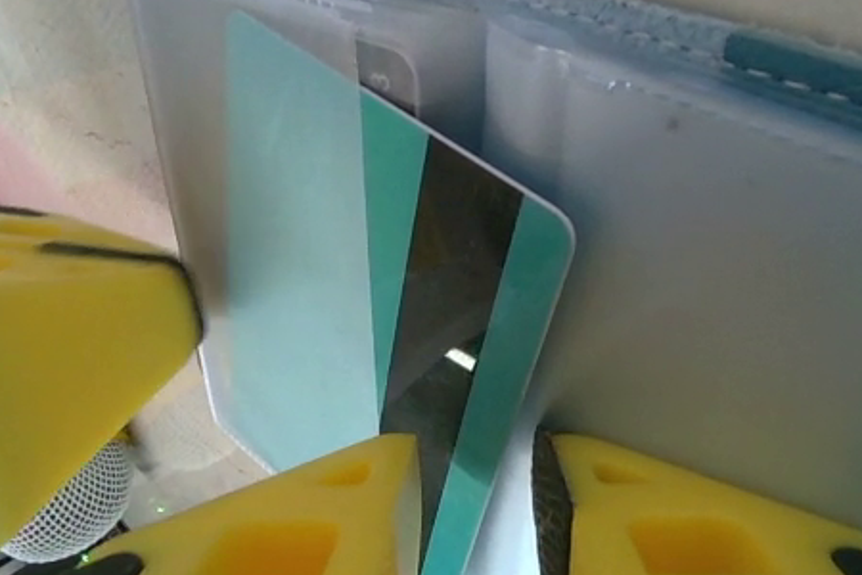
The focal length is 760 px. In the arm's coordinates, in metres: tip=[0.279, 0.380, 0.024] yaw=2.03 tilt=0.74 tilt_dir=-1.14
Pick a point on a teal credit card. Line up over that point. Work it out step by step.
Teal credit card: at (395, 271)
Going straight down, the gripper lands at: (483, 471)
Gap right in the picture: about -0.013 m
Gap up in the picture: about 0.024 m
Picture right, in the arm's axes = (cos(yaw), sin(yaw)) = (cos(2.03), sin(2.03)) = (-0.443, 0.896)
Picture up, in the arm's axes = (-sin(yaw), cos(yaw)) = (-0.896, -0.443)
Move = gap right * picture right + gap up * picture up = -0.013 * (-0.443, 0.896) + 0.024 * (-0.896, -0.443) = (-0.016, -0.022) m
Target = tip + move = (0.279, 0.380) + (-0.016, -0.022) = (0.263, 0.358) m
Length of the move = sqrt((-0.016)^2 + (-0.022)^2) = 0.027 m
Lined up before moving (within 0.02 m)? 0.027 >= 0.02, so no
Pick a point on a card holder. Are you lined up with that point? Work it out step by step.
Card holder: at (826, 305)
Going straight down, the gripper lands at: (483, 471)
Gap right in the picture: about 0.033 m
Gap up in the picture: about 0.035 m
Picture right, in the arm's axes = (cos(yaw), sin(yaw)) = (cos(2.03), sin(2.03)) = (-0.443, 0.896)
Picture up, in the arm's axes = (-sin(yaw), cos(yaw)) = (-0.896, -0.443)
Move = gap right * picture right + gap up * picture up = 0.033 * (-0.443, 0.896) + 0.035 * (-0.896, -0.443) = (-0.046, 0.014) m
Target = tip + move = (0.279, 0.380) + (-0.046, 0.014) = (0.233, 0.394) m
Length of the move = sqrt((-0.046)^2 + 0.014^2) = 0.048 m
Lined up (within 0.02 m)? 0.048 >= 0.02, so no
